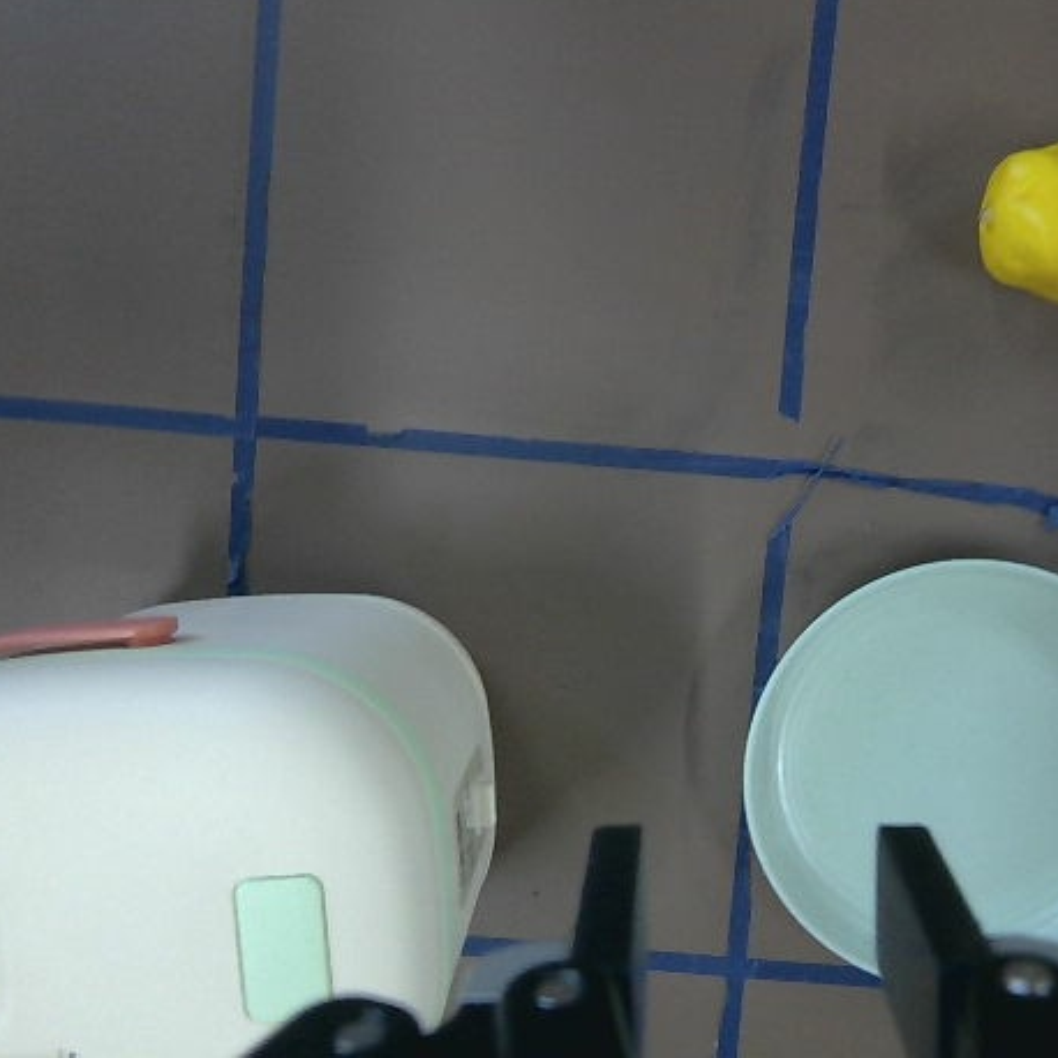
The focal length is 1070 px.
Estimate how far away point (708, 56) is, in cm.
47.8
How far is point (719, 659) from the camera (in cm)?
50.3
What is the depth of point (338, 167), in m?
0.48
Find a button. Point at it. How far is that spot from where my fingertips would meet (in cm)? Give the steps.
Where the fingertips would meet: pixel (759, 893), depth ≈ 16.0 cm
Button: pixel (276, 909), depth ≈ 31.9 cm
Forward = object depth - fingertip depth = 31.9 - 16.0 = 15.9 cm
Right of the fingertips ≈ -13.2 cm
Down from the fingertips ≈ 6.2 cm
Distance = sqrt(forward^2 + right^2 + down^2) = sqrt(15.9^2 + (-13.2)^2 + 6.2^2) = 21.6 cm
